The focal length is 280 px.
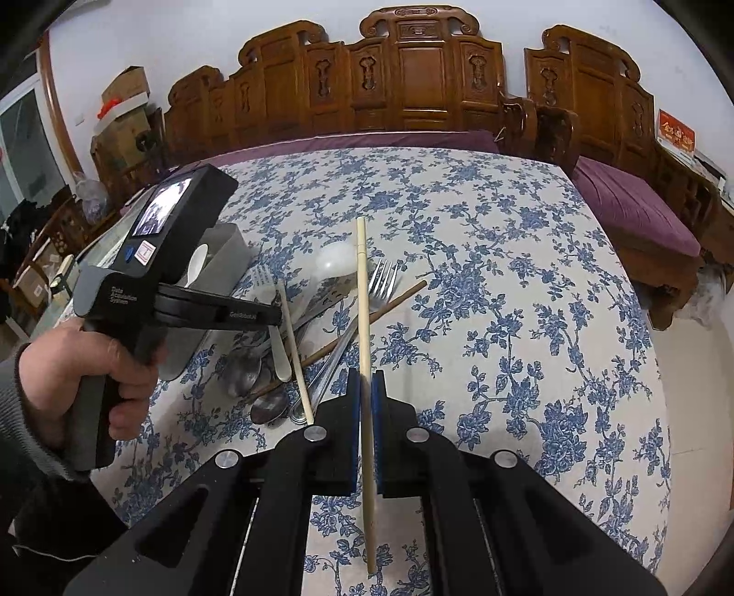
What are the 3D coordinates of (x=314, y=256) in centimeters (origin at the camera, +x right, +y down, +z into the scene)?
(-6.3, -6.6, 34.4)

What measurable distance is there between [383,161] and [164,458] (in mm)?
608

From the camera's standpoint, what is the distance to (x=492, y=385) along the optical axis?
207mm

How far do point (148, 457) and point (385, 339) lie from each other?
268mm

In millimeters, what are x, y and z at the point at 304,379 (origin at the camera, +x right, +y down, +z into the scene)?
(-52, 60, 234)

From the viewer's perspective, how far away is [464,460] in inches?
2.70

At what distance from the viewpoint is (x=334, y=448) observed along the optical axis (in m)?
0.077

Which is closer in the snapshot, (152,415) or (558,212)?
(152,415)

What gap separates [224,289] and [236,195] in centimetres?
33.9

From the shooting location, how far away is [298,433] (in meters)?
0.078

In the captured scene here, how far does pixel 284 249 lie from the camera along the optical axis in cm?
36.2

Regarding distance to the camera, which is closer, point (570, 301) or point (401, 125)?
point (570, 301)

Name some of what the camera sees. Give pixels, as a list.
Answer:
- long cream chopstick (363, 294)

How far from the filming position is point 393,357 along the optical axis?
23.8 cm

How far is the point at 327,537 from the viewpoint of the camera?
14.7cm

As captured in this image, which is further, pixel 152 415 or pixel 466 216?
pixel 466 216

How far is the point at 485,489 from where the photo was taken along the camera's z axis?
0.062 metres

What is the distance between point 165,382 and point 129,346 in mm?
151
